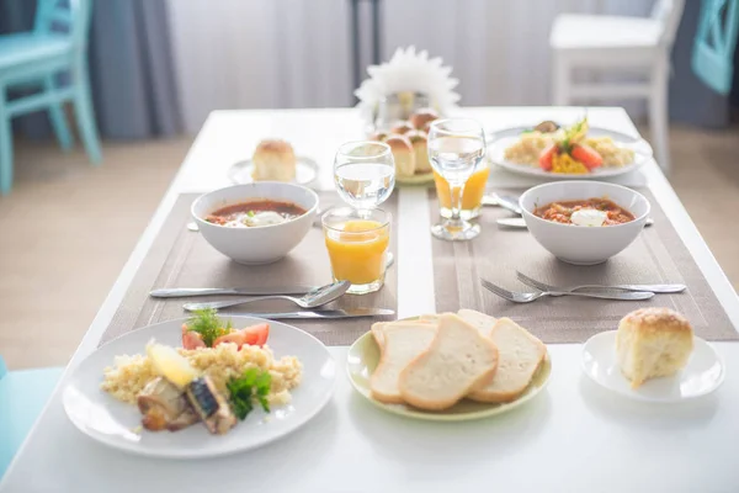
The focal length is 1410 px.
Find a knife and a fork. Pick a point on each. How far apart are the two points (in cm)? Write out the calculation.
Knife: at (320, 313), depth ≈ 158.3 cm
Fork: at (541, 293), depth ≈ 160.7 cm
Gap in the image plane ≈ 25.0 cm
Depth gap = 160.7 - 158.3 = 2.4 cm
Distance = √(gap in the image plane² + depth gap²) = √(25.0² + 2.4²) = 25.1 cm
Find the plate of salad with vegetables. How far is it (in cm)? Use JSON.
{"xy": [200, 387], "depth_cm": 133.7}
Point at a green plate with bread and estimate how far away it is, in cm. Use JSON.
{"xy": [446, 359], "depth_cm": 138.3}
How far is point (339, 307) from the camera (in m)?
1.602
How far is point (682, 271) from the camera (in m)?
1.665
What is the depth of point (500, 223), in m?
1.828
